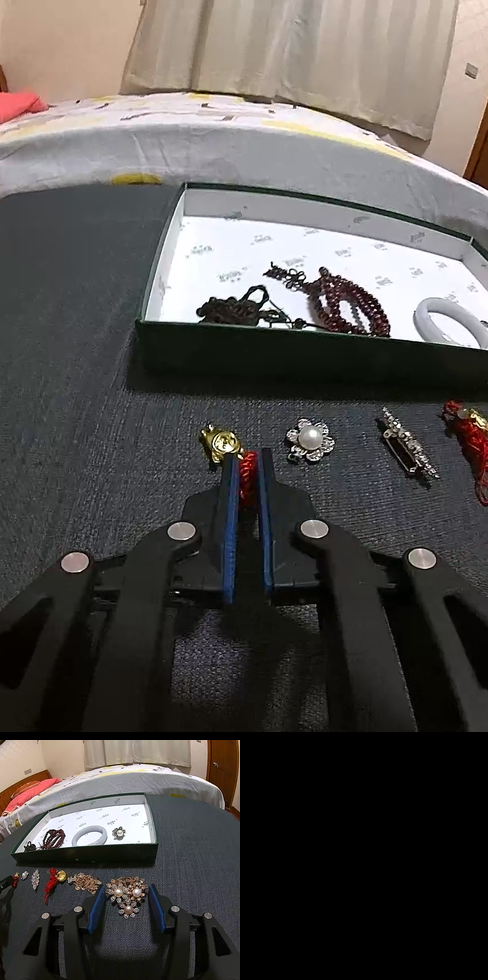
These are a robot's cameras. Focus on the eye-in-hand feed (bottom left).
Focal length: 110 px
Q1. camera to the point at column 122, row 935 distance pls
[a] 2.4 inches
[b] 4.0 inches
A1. b

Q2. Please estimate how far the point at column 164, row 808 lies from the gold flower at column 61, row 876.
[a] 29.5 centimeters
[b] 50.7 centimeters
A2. a

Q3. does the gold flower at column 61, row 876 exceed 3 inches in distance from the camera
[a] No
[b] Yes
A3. b

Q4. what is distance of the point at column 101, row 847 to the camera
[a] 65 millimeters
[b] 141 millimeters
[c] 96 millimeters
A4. b

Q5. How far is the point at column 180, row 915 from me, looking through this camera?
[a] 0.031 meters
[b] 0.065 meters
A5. b

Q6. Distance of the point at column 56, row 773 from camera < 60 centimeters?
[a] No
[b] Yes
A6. a

